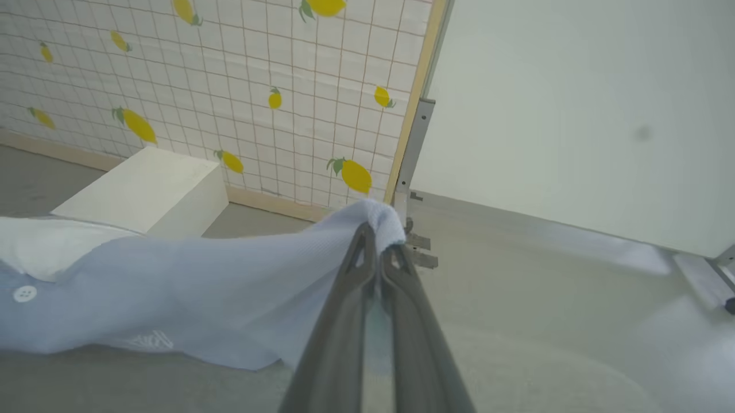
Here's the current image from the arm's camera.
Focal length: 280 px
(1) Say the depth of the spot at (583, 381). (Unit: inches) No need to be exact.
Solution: 11
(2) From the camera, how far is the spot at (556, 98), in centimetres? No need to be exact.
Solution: 70
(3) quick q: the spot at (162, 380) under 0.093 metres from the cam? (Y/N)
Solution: N
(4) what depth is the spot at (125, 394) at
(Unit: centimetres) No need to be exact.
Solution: 19
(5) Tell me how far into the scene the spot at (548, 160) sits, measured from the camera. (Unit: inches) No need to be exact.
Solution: 32
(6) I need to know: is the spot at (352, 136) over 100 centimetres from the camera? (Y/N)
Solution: N
